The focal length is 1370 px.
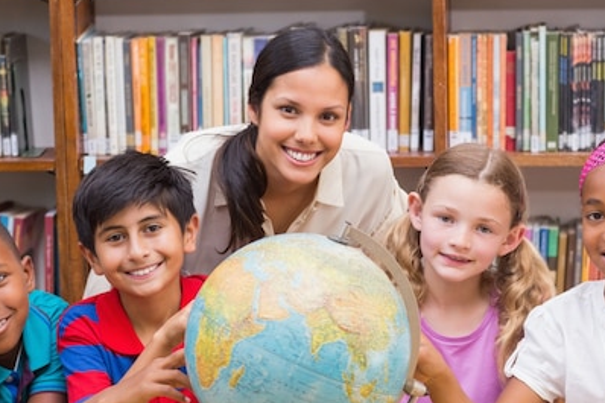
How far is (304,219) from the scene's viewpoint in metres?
3.24

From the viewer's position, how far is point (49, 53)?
14.6 feet

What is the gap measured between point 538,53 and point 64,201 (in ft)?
4.86

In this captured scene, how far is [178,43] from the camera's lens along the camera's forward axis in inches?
165

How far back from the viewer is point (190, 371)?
1948 millimetres

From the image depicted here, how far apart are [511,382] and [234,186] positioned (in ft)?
3.05

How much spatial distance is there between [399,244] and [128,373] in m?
0.80

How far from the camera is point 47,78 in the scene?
447 centimetres

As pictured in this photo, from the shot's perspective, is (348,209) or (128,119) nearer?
(348,209)

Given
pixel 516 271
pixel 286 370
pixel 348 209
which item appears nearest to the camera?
pixel 286 370

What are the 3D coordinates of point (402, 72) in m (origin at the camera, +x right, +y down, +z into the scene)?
(0.30, -0.39, 4.11)

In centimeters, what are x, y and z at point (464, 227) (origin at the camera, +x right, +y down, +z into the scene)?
(31, 5, 259)

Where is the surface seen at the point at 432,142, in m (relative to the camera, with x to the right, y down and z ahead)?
(0.39, -0.18, 4.10)

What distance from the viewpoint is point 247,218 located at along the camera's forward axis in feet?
10.2

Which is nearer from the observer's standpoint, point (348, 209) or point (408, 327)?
point (408, 327)

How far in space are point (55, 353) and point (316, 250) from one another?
75cm

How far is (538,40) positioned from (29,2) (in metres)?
1.63

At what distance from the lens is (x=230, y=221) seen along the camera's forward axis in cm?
319

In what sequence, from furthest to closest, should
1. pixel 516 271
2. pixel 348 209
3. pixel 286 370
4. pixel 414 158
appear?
1. pixel 414 158
2. pixel 348 209
3. pixel 516 271
4. pixel 286 370

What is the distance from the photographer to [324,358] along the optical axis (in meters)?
1.84

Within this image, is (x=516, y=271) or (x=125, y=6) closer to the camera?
(x=516, y=271)

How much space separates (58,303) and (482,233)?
0.83 metres

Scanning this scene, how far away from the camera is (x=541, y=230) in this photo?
163 inches
